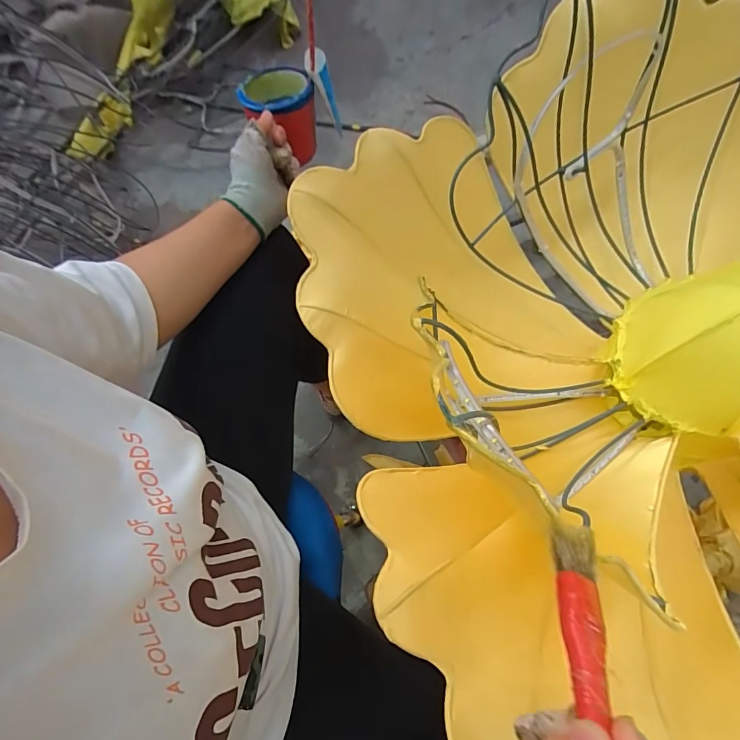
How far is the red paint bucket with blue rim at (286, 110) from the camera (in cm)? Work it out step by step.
Endpoints: (299, 69), (300, 166)
Actual span ≈ 11.4 cm
Span in pixels = √((300 - 299)² + (166 - 69)²) = 97 px
Focal length ≈ 430 px
Depth = focal length · actual span / span in pixels = 430 · 11.4 / 97 = 50.5 cm
